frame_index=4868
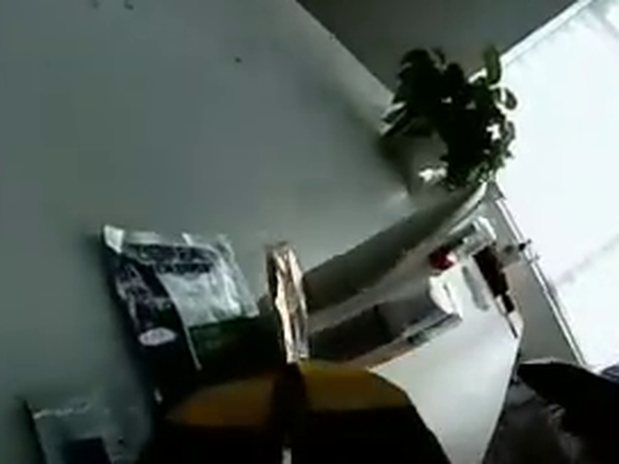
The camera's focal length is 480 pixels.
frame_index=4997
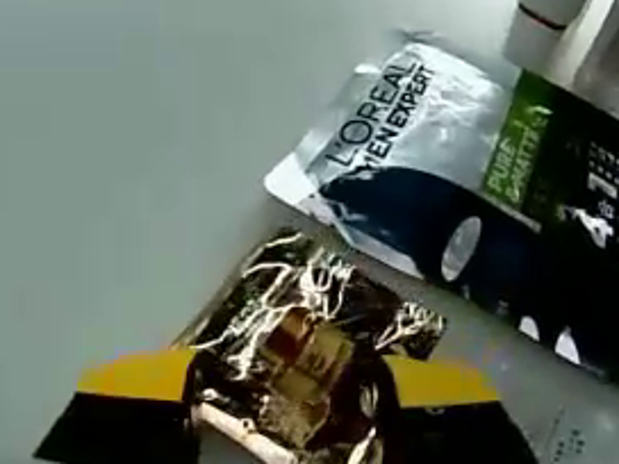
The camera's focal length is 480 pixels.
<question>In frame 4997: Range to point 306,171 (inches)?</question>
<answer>Approximately 6.3 inches.</answer>
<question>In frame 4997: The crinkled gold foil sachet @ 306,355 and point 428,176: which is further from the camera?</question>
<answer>Point 428,176.</answer>
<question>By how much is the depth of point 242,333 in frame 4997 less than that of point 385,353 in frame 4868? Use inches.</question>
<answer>7.7 inches.</answer>
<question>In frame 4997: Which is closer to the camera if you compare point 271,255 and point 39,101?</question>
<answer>Point 271,255.</answer>
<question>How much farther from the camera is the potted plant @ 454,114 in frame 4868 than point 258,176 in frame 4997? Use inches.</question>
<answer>34.6 inches.</answer>
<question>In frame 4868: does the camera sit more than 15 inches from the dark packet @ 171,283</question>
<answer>Nope.</answer>
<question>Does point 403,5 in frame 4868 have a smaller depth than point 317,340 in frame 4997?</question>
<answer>Nope.</answer>
